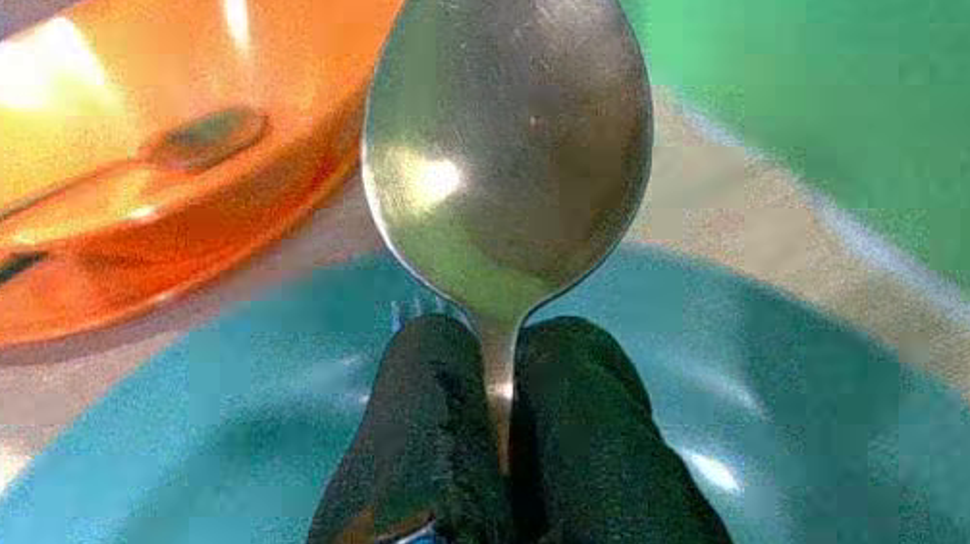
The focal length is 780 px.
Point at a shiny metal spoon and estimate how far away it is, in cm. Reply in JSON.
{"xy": [508, 128], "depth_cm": 11.1}
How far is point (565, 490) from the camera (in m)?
0.07
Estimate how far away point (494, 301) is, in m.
0.11
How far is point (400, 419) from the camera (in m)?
0.07
